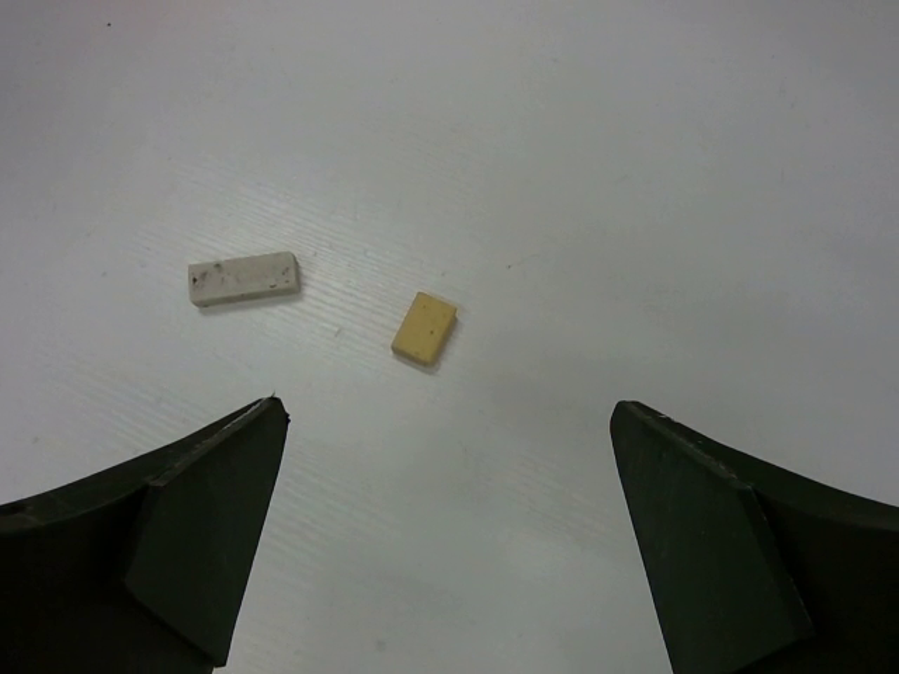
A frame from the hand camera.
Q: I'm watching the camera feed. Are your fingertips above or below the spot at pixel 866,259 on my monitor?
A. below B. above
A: A. below
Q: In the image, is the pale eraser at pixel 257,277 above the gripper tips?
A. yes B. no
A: A. yes
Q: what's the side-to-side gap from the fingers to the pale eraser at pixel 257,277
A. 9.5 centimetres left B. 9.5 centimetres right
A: A. 9.5 centimetres left
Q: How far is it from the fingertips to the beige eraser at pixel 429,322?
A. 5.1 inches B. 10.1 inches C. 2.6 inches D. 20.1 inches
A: A. 5.1 inches
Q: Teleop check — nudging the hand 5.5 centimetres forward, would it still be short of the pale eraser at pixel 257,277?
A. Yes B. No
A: A. Yes
